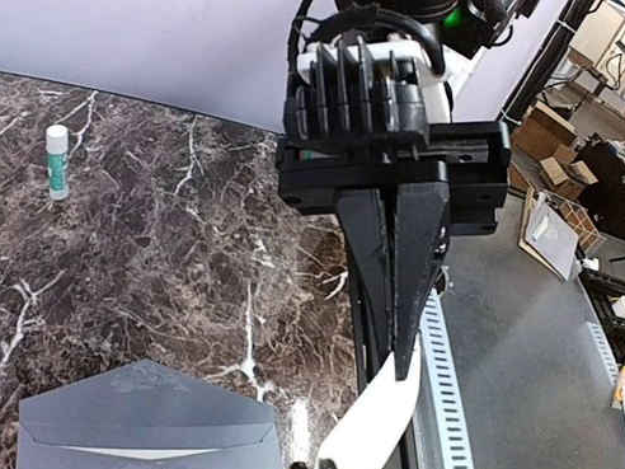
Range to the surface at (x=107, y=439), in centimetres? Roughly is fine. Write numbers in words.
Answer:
Twenty-nine centimetres
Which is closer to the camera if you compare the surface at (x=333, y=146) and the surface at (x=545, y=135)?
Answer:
The surface at (x=333, y=146)
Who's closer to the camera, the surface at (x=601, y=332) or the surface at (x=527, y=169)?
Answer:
The surface at (x=601, y=332)
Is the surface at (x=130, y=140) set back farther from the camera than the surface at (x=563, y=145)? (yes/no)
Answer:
No
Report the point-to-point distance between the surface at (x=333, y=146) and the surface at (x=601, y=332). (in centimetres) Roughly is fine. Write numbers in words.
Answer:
Seventy-five centimetres
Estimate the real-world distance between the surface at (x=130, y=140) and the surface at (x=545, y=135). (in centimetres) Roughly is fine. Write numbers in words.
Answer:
Three hundred fifty-two centimetres
